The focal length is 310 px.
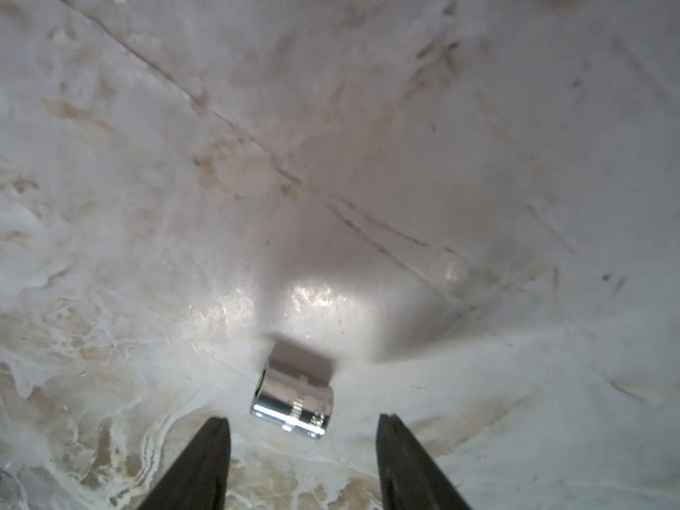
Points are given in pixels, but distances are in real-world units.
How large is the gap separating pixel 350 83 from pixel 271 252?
0.157ft

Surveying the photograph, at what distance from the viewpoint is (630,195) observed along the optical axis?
86 millimetres

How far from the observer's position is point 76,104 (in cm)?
7.4

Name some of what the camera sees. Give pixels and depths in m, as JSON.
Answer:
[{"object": "desktop", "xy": [347, 127], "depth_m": 0.078}]

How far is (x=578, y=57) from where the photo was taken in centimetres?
7.3

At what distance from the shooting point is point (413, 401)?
0.12 m

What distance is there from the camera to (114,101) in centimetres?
7.4

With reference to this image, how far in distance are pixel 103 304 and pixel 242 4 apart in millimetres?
100

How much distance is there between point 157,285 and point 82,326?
41 millimetres

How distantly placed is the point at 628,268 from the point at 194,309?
13.1 centimetres

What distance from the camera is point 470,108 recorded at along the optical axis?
77mm

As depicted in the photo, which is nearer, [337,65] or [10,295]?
[337,65]

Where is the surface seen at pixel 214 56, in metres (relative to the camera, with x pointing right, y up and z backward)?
(-0.030, 0.044, -0.071)

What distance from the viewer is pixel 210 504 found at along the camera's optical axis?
77 mm

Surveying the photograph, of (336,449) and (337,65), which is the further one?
(336,449)

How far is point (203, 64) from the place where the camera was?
0.234ft

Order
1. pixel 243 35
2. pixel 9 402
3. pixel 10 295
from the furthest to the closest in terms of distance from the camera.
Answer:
pixel 9 402
pixel 10 295
pixel 243 35

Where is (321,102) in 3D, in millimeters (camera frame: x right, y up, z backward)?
(-5, 35, -75)
